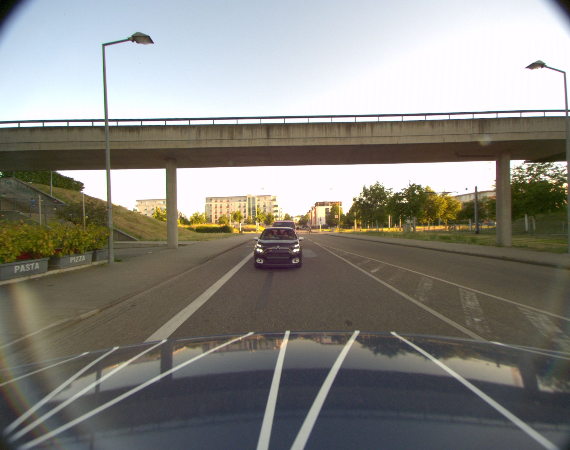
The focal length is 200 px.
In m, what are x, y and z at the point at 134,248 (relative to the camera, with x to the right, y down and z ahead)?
(-10.43, 1.61, 14.37)

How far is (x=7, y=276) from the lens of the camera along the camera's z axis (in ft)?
16.9

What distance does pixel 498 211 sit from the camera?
41.6ft

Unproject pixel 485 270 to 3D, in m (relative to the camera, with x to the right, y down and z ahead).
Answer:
(7.17, 1.62, 7.21)

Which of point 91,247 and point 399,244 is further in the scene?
point 399,244

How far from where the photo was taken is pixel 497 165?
12.7 metres

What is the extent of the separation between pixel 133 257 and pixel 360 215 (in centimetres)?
3014

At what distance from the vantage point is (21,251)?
5.36m

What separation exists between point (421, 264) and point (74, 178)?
3292 centimetres

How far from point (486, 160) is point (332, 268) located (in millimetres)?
14786

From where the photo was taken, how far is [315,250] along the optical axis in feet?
43.4

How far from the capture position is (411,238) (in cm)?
1970

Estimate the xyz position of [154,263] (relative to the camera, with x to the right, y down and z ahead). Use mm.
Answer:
(-5458, 1615, 8603)

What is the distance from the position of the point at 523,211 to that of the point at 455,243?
62.0 ft

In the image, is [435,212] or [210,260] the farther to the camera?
[435,212]

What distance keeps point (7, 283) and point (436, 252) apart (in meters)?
17.7

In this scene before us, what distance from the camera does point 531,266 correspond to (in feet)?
25.6

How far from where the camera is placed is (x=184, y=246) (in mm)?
14339

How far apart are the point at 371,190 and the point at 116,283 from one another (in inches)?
1232

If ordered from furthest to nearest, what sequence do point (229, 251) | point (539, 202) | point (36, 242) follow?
point (539, 202), point (229, 251), point (36, 242)

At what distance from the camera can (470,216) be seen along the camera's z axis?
3108 centimetres

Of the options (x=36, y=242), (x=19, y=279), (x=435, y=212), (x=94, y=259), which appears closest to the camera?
(x=19, y=279)

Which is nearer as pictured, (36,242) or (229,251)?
(36,242)
